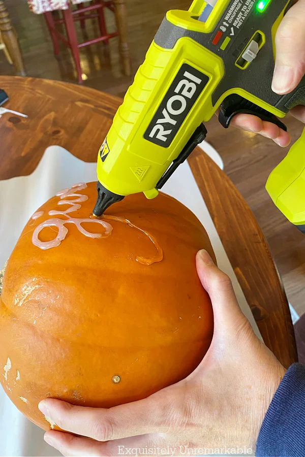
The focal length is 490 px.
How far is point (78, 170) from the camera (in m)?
0.50
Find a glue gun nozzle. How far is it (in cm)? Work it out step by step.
Position in the image: (104, 199)
Opposite edges: (94, 216), (110, 191)
Apparent span = √((110 − 94)² + (216 − 191)²) = 30 px
Physical span ≈ 2.0 cm
Distance from the camera = focal length × physical span / apparent span = 490 × 2.0 / 30 = 32.7 cm
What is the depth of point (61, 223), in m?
0.34
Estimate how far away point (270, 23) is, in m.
0.30
